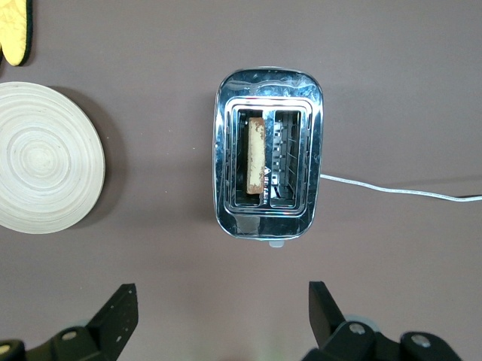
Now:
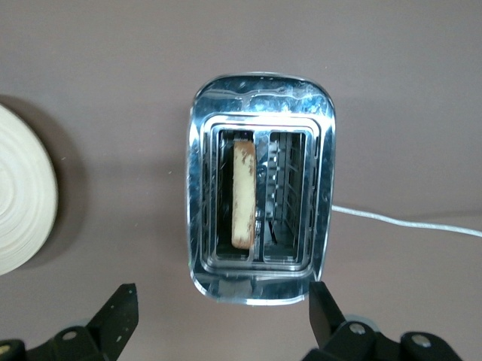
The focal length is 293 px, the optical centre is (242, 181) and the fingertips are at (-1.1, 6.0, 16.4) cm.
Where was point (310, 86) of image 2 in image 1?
[304, 77]
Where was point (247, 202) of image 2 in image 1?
[259, 157]
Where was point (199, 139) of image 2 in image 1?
[223, 116]
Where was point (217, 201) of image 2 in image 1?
[236, 163]
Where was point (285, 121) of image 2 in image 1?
[286, 102]
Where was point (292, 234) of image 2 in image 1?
[292, 191]
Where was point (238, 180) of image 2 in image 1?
[252, 143]
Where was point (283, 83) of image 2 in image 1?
[285, 74]
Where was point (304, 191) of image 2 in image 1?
[300, 154]
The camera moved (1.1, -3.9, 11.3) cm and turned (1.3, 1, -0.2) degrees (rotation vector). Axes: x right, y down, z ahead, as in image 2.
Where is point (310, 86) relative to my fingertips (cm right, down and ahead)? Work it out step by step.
Same point in image 1: (304, 77)
Lens distortion: small
Without the rotation = (304, 77) rotated by (-1.3, -1, 0.2) degrees = (299, 85)
Shift in x = 299 − 310 = -11 px
Pixels from centre = 299 − 242 = 57 px
Depth = (focal length × move right − pixels from centre × move ahead) / shift = (293 × 1.1 − 57 × 11.3) / (-11) = (322.3 − 644.1) / (-11) = -321.8 / (-11) = 29.3 cm
Right of the camera = (x − centre x) × depth / focal length = (310 − 242) × 29.3 / 293 = 6.8 cm
Down from the camera = (y − centre y) × depth / focal length = (86 − 181) × 29.3 / 293 = -9.5 cm
Offset = (right, down, depth) − fingertips = (6.8, -9.5, 29.3) − (-1.1, 6.0, 16.4) = (7.9, -15.5, 12.9) cm
Between the fingers? no
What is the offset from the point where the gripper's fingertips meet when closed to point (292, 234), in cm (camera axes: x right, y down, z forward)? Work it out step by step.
Same point in image 1: (292, 191)
Lens distortion: small
Without the rotation = (292, 191) rotated by (-1.3, -1, 0.2) degrees = (287, 198)
Shift in y = 198 − 234 = -36 px
Pixels from centre = 198 − 181 = 17 px
Depth = (focal length × move down − pixels from centre × move ahead) / shift = (293 × (-3.9) − 17 × 11.3) / (-36) = (-1142.7 − 192.1) / (-36) = -1334.8 / (-36) = 37.1 cm
Right of the camera = (x − centre x) × depth / focal length = (292 − 242) × 37.1 / 293 = 6.3 cm
Down from the camera = (y − centre y) × depth / focal length = (234 − 181) × 37.1 / 293 = 6.7 cm
Offset = (right, down, depth) − fingertips = (6.3, 6.7, 37.1) − (-1.1, 6.0, 16.4) = (7.4, 0.7, 20.7) cm
Between the fingers? no
